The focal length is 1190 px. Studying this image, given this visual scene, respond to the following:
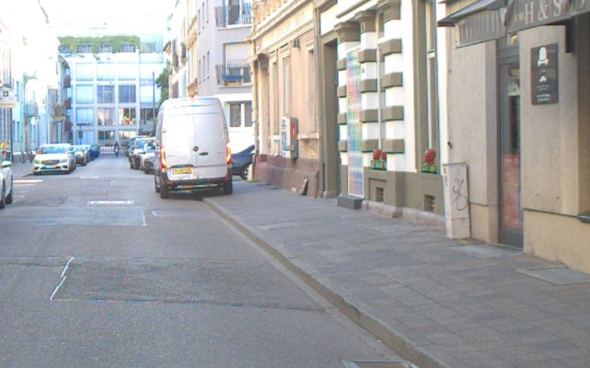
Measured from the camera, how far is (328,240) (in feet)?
59.9

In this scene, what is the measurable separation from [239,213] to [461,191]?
1048 cm

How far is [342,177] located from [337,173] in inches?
97.5

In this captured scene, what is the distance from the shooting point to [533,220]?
14.0 metres

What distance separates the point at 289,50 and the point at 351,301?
2175 cm

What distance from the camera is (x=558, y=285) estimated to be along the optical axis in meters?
11.9

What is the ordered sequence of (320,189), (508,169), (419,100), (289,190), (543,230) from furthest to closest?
(289,190)
(320,189)
(419,100)
(508,169)
(543,230)

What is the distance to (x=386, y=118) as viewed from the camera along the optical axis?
2064 centimetres

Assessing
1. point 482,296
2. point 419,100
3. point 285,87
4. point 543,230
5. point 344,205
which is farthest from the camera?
point 285,87

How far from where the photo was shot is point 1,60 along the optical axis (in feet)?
237

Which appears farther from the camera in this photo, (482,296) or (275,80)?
(275,80)

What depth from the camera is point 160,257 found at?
16840mm

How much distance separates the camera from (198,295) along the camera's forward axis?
12684 millimetres

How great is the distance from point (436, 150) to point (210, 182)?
551 inches

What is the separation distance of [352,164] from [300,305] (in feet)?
39.3

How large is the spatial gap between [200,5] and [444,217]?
49.2 meters

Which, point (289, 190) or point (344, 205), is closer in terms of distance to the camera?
point (344, 205)

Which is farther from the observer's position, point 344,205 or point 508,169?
point 344,205

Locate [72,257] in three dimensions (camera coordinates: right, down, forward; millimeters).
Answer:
(-3140, 996, 16708)

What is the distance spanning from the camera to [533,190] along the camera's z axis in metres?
13.9

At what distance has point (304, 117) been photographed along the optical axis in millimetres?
30981

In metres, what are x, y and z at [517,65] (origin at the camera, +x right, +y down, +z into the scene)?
(2.67, -1.38, 14.86)

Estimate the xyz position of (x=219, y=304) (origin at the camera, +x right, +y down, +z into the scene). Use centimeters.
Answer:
(-76, 116, 1206)
